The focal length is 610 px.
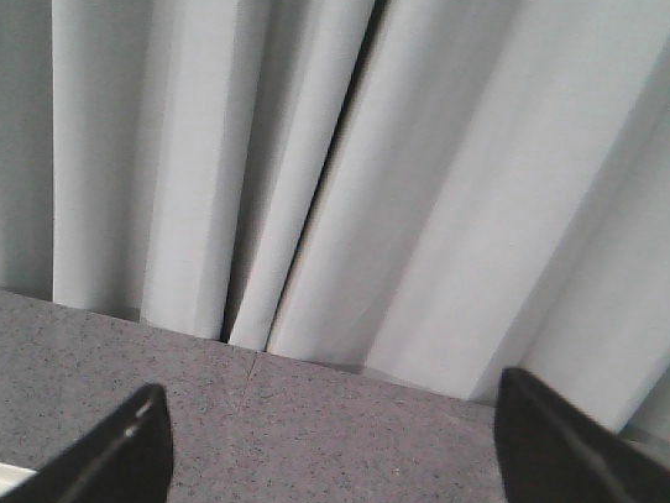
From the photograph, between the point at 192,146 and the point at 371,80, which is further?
the point at 192,146

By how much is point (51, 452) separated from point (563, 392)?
0.547 meters

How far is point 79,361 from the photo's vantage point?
60.9 centimetres

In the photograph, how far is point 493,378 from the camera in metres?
0.695

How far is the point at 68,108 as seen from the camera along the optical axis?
0.541 metres

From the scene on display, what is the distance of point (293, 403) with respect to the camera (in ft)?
2.057

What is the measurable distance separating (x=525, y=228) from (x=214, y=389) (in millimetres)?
346

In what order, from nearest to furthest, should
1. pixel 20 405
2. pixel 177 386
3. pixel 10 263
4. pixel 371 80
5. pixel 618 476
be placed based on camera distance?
pixel 618 476 → pixel 371 80 → pixel 20 405 → pixel 177 386 → pixel 10 263

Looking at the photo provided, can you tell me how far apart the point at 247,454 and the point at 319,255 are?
0.199m

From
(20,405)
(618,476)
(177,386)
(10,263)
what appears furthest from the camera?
(10,263)

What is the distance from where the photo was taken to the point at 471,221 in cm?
60.8

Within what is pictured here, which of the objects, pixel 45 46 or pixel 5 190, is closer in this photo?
pixel 45 46

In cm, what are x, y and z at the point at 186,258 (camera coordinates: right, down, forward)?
(-15.3, 0.8, 62.2)

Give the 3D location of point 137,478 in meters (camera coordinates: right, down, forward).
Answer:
(-0.030, 0.034, 0.092)

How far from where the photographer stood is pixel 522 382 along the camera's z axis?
0.105 m

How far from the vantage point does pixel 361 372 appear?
2.447 ft

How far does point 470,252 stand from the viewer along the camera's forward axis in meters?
0.621

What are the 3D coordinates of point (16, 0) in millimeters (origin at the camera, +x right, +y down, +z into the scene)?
(-276, -218, 531)

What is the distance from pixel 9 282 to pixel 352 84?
0.454 m

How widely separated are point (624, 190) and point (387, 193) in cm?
23.1

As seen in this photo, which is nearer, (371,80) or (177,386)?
(371,80)

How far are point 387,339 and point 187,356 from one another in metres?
0.230

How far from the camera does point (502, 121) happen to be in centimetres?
55.6
